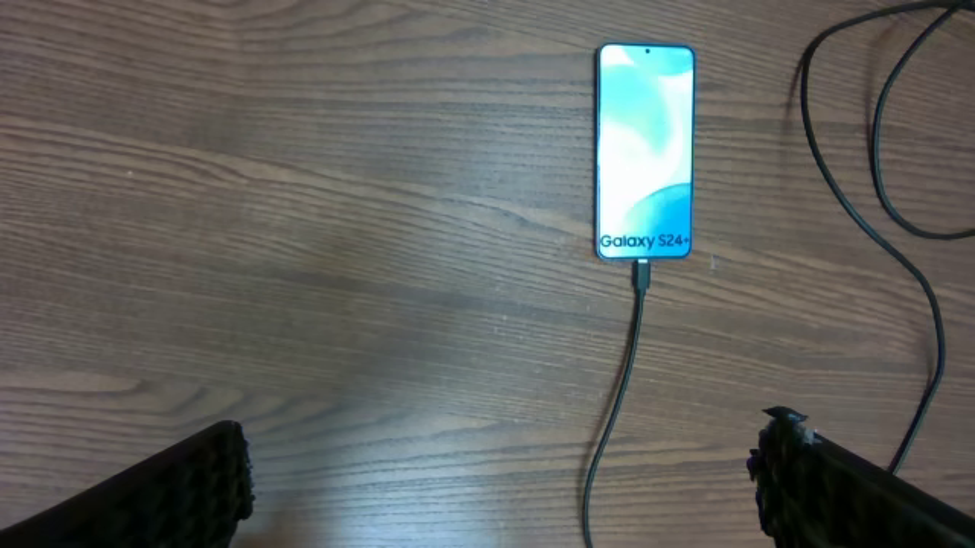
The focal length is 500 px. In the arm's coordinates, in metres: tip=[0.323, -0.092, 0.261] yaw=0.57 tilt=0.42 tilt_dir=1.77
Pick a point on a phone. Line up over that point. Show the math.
Phone: pixel (645, 70)
Spot straight below the gripper: (426, 298)
Gap right in the picture ≈ 0.156 m
Gap up in the picture ≈ 0.168 m
Picture right, in the arm's axes = (cos(yaw), sin(yaw)) = (cos(0.57), sin(0.57)) = (0.842, 0.540)
Picture up, in the arm's axes = (-sin(yaw), cos(yaw)) = (-0.540, 0.842)
Move = gap right × picture right + gap up × picture up = 0.156 × (0.842, 0.540) + 0.168 × (-0.540, 0.842) = (0.041, 0.226) m
Target = tip + move = (0.323, -0.092) + (0.041, 0.226) = (0.364, 0.134) m
Distance to move = √(0.041² + 0.226²) = 0.230 m
Lined up to begin with (within 0.02 m)? 0.230 ≥ 0.02, so no
